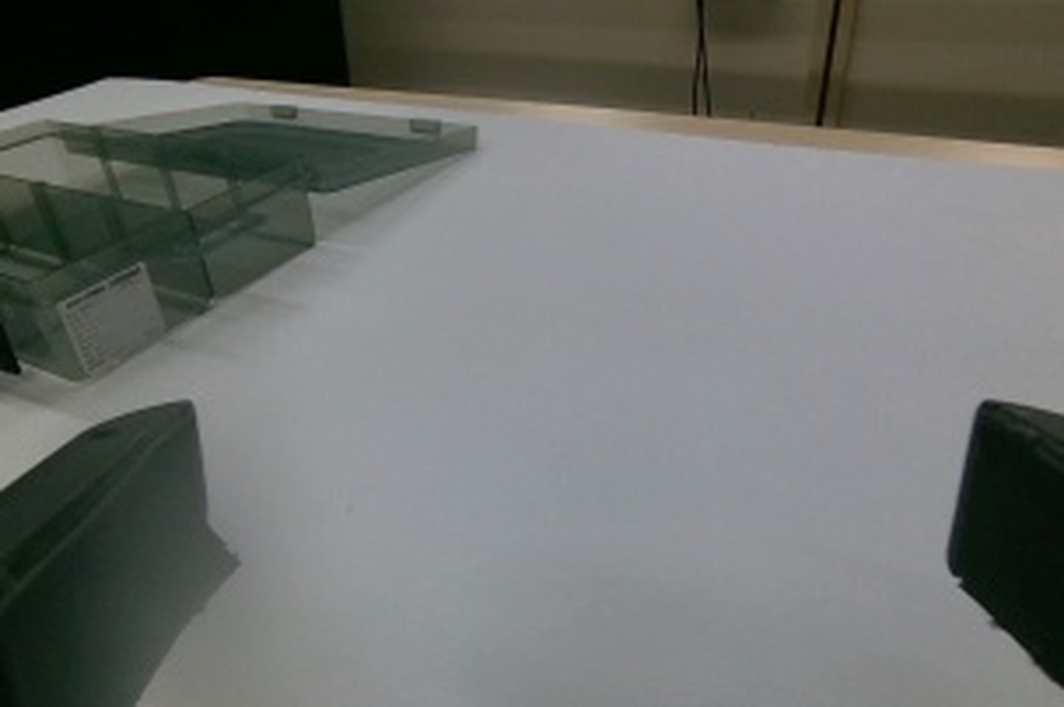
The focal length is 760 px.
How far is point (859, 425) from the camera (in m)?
0.217
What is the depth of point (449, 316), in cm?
28.6
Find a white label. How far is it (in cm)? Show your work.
Position in the image: (113, 313)
Edges: (70, 342), (155, 300)
Span in the image = sqrt((155 - 70)^2 + (342 - 300)^2) = 95 px
Physical span: about 3.2 cm
Distance from the camera = focal length * physical span / span in the image = 760 * 3.2 / 95 = 25.6 cm
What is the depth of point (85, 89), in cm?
65.7
